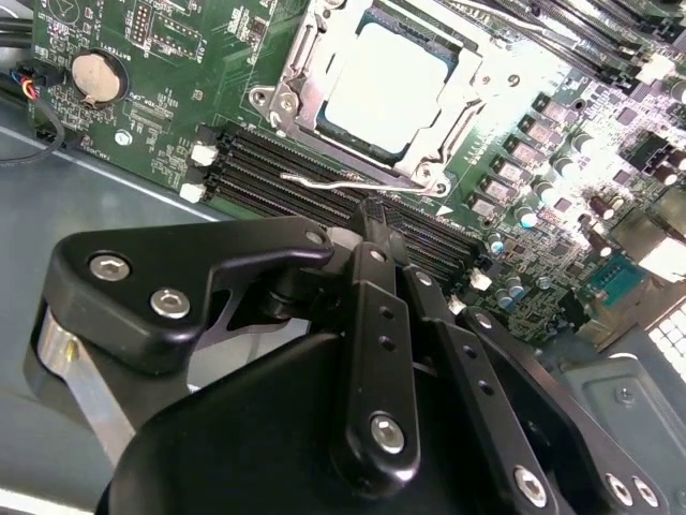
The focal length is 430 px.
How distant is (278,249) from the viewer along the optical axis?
3.97 inches

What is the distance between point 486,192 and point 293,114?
0.096 m

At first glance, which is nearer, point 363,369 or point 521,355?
point 363,369

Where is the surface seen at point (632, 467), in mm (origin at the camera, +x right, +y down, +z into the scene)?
(58, 42, 84)

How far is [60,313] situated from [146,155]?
0.154 m

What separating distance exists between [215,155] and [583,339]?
0.210 m

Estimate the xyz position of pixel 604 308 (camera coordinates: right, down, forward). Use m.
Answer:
(0.142, 0.029, 0.227)

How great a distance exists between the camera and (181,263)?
0.082 m

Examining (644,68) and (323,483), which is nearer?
(323,483)

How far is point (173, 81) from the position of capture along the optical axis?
185mm

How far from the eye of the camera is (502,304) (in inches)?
9.24

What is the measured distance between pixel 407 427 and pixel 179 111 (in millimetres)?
178

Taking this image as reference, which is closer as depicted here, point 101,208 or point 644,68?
point 644,68

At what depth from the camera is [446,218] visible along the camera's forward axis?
216 millimetres

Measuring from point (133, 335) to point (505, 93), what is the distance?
17.4 centimetres

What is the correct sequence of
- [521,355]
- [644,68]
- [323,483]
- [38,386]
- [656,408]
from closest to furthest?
1. [323,483]
2. [38,386]
3. [521,355]
4. [644,68]
5. [656,408]

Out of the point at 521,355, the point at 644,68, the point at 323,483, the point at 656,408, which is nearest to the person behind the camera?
the point at 323,483

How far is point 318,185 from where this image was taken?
205mm

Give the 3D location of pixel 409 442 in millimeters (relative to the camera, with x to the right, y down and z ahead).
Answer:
(10, 28, 63)

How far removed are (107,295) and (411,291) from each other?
0.242ft

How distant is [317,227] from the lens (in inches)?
4.65

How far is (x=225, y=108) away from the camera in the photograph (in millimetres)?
191

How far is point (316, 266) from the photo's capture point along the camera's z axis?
0.110 meters
